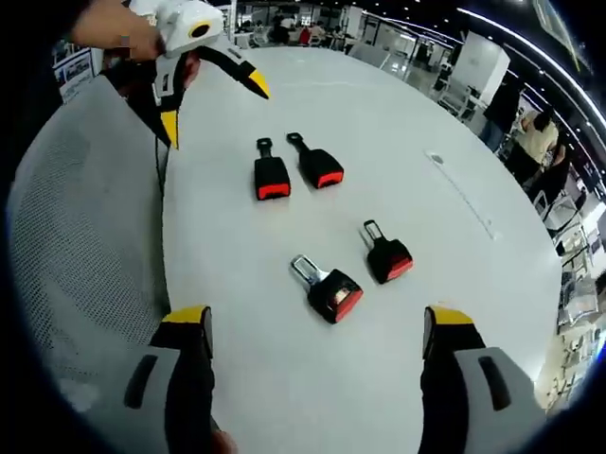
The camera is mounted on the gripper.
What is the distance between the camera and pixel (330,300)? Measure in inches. 8.7 inches.
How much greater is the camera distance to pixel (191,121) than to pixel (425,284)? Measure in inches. 7.8 inches.
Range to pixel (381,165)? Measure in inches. 17.4 inches.
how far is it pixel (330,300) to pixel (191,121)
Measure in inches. 24.0 inches.
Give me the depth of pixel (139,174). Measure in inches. 11.1 inches.
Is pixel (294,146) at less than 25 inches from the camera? Yep.
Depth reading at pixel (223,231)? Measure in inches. 11.0 inches.
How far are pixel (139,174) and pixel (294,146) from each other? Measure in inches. 13.6 inches.
